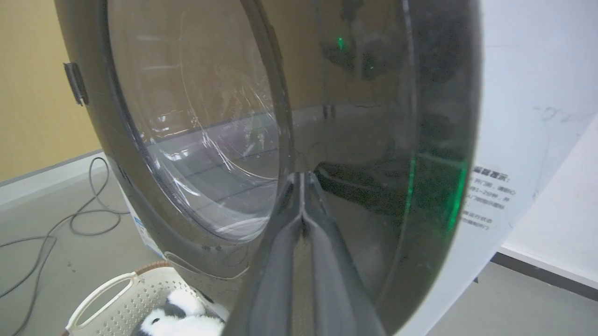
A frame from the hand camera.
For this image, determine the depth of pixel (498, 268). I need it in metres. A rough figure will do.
0.67

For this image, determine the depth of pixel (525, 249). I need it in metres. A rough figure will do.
0.63

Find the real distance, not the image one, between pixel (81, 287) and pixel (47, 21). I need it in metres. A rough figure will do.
0.79

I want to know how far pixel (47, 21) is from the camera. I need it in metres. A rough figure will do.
0.64

